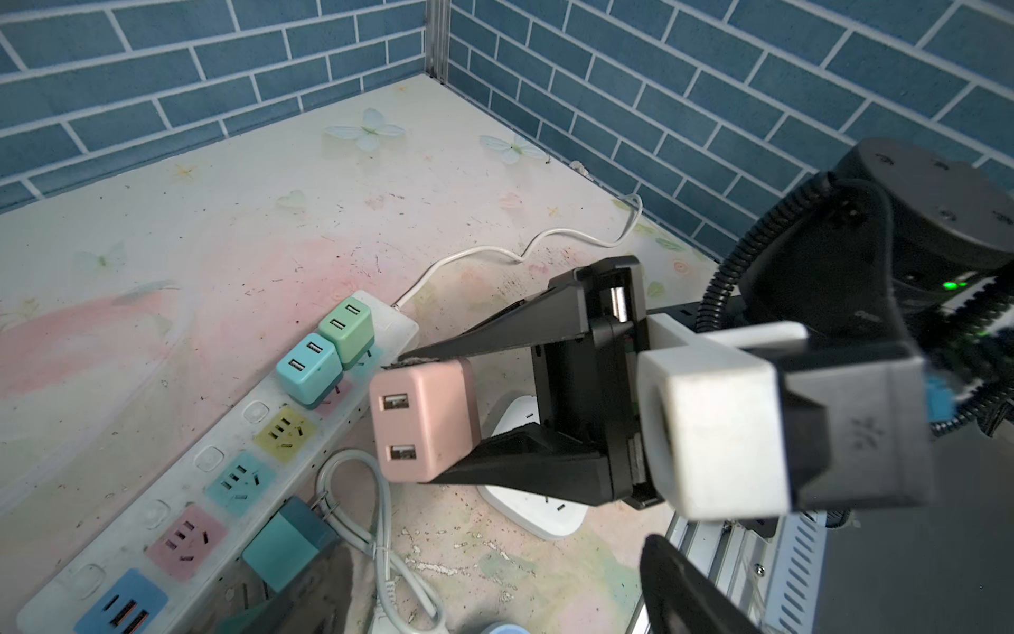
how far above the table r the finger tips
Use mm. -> 228 mm
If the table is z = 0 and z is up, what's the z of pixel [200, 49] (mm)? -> 85 mm
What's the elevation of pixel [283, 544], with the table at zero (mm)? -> 28 mm
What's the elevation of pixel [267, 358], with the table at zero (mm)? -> 0 mm
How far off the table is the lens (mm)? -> 333 mm
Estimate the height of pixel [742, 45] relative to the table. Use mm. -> 205 mm
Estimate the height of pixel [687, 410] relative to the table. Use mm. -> 271 mm
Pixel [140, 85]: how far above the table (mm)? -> 64 mm
